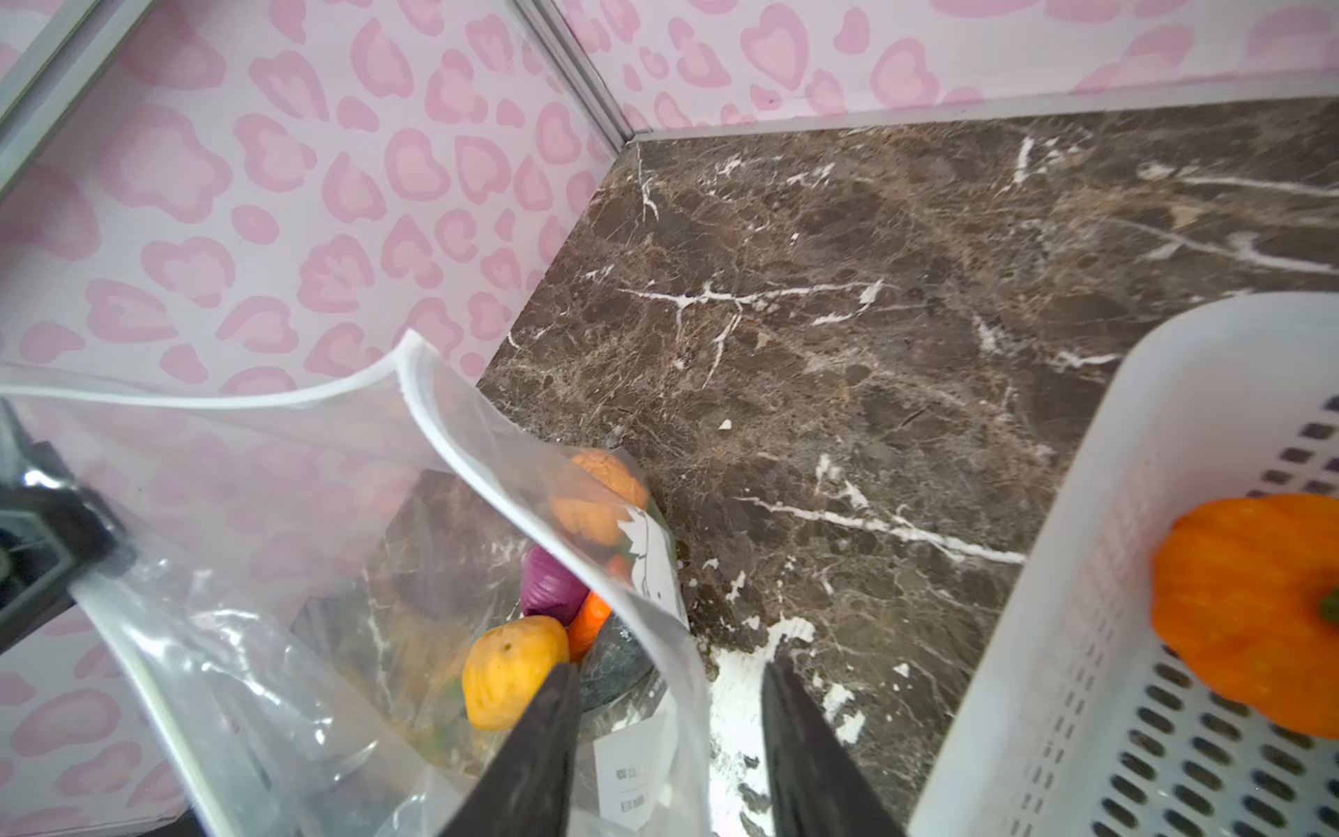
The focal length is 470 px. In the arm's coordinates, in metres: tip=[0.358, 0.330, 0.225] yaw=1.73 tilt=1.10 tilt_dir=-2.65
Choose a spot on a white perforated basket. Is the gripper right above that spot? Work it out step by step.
White perforated basket: at (1095, 742)
Spot straight below the gripper: (879, 704)
Error right in the image ~ 0.086 m
Error up in the image ~ -0.015 m
Image right, in the arm's axes = (cos(yaw), sin(yaw)) = (cos(1.73), sin(1.73)) = (-0.159, 0.987)
Image up, in the arm's axes = (-sin(yaw), cos(yaw)) = (-0.987, -0.159)
Move = error right * image right + error up * image up = 0.086 * (-0.159, 0.987) + (-0.015) * (-0.987, -0.159) = (0.001, 0.087) m
New position = tip + move = (0.358, 0.330) + (0.001, 0.087) = (0.359, 0.417) m
Length of the move = sqrt(0.001**2 + 0.087**2) = 0.087 m
Lined up (within 0.02 m)? 0.087 >= 0.02, so no
